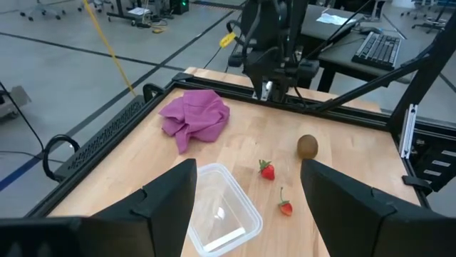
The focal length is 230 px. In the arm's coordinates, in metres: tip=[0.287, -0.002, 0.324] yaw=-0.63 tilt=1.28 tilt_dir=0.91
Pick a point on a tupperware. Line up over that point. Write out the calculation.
Tupperware: at (221, 210)
Going straight down, the gripper lands: below the picture
Gap right in the picture ≈ 0.002 m
Gap up in the picture ≈ 0.199 m
Picture right, in the arm's axes = (cos(yaw), sin(yaw)) = (cos(-0.63), sin(-0.63)) = (0.808, -0.589)
Picture up, in the arm's axes = (-sin(yaw), cos(yaw)) = (0.589, 0.808)
Move = gap right × picture right + gap up × picture up = 0.002 × (0.808, -0.589) + 0.199 × (0.589, 0.808) = (0.119, 0.160) m
New position = tip + move = (0.287, -0.002) + (0.119, 0.160) = (0.406, 0.158) m
Distance to move = √(0.119² + 0.160²) = 0.199 m
Lined up to begin with (within 0.02 m)? 0.199 ≥ 0.02, so no
